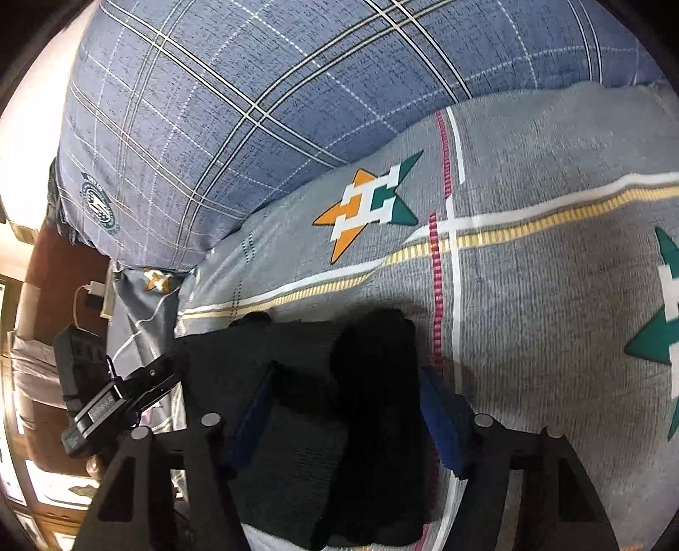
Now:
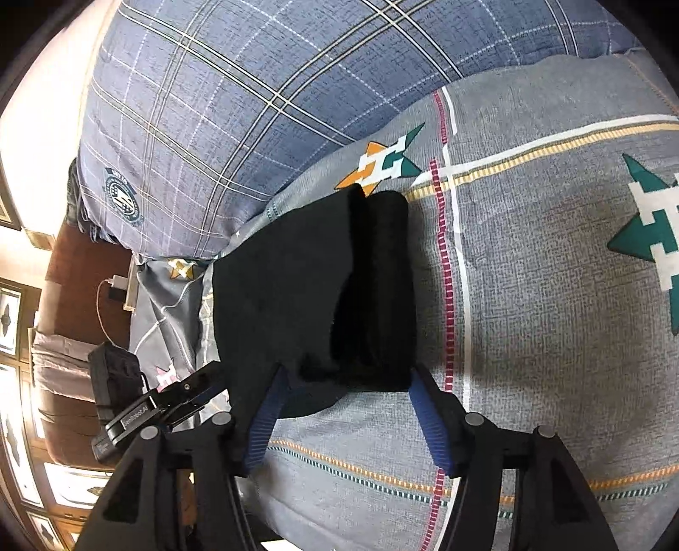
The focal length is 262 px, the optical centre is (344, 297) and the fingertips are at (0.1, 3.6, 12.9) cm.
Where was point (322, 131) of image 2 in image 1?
[304, 149]
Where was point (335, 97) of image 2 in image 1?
[320, 111]
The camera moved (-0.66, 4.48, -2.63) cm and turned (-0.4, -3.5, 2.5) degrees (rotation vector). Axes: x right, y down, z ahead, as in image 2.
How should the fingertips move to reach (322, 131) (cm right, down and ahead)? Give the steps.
Match in image 1: (304, 149)
Lens distortion: too large to triangulate
Estimated depth ~ 25.6 cm
Right of the camera ~ -2.6 cm
Down from the camera ~ -19.2 cm
Offset = (right, down, depth) - fingertips = (-2.6, -19.2, 25.6) - (0.1, 3.6, 12.9) = (-2.7, -22.8, 12.7) cm
Would closing now pinch that exact spot? no
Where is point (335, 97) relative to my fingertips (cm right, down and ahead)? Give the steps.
Match in image 1: (320, 111)
Lens distortion: too large to triangulate
Estimated depth ~ 21.3 cm
Right of the camera ~ -1.0 cm
Down from the camera ~ -20.9 cm
Offset = (right, down, depth) - fingertips = (-1.0, -20.9, 21.3) - (0.1, 3.6, 12.9) = (-1.1, -24.5, 8.4) cm
Would closing now pinch that exact spot? no
